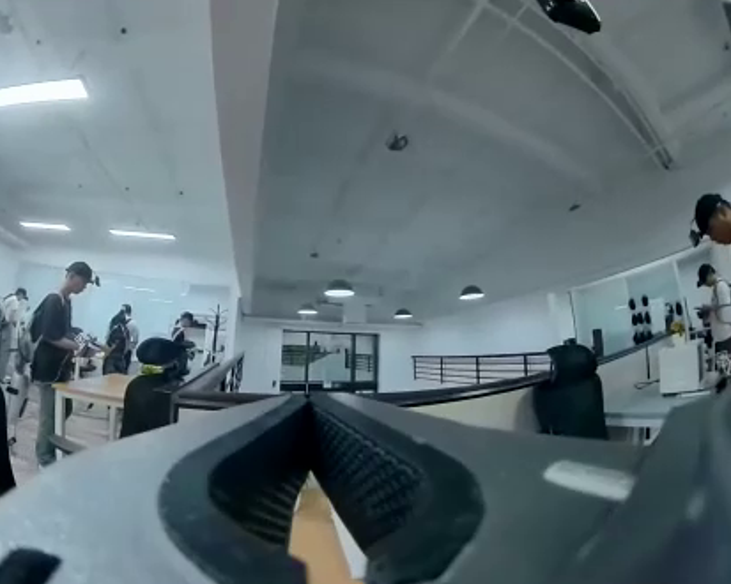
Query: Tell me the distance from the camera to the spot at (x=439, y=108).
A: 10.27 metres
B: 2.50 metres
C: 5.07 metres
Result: B
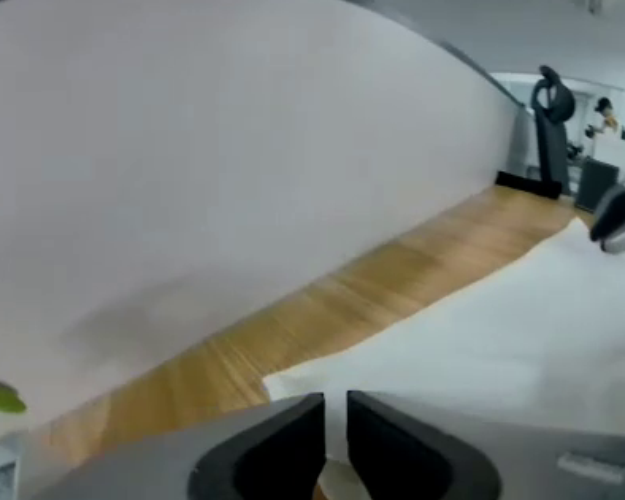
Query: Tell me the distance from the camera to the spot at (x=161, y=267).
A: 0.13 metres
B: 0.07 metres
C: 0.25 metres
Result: A
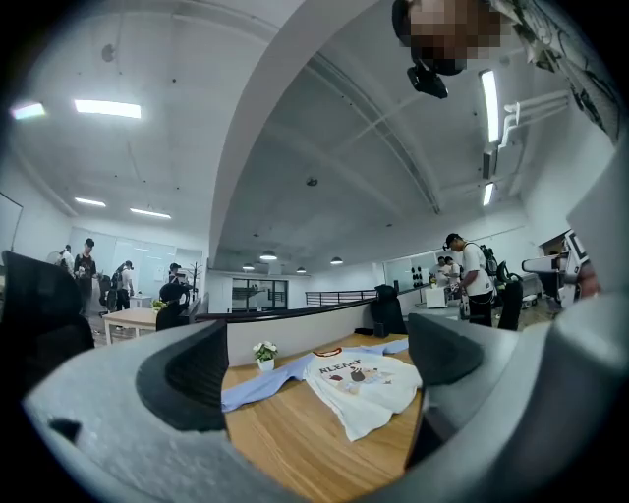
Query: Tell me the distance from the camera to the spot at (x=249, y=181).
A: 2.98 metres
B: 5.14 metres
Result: A
